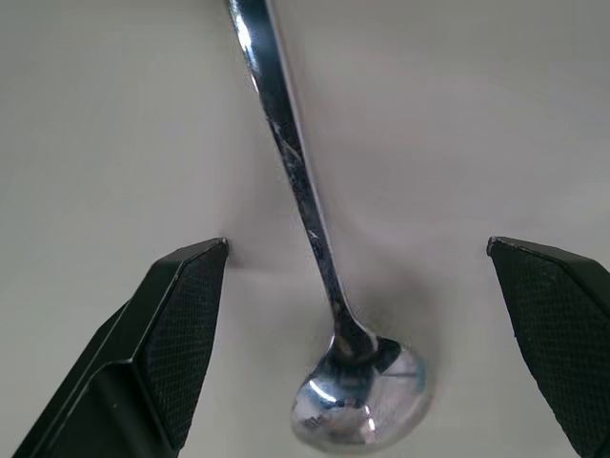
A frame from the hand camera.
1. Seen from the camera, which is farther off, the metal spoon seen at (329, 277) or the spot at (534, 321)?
the metal spoon seen at (329, 277)
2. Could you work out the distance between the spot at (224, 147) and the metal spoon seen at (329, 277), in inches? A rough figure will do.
~2 in
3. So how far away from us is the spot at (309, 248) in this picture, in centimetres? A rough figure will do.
~10 cm
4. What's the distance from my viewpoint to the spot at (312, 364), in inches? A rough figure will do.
~4 in
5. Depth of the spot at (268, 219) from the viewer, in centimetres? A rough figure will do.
~10 cm
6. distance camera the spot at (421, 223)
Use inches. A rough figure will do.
~4 in
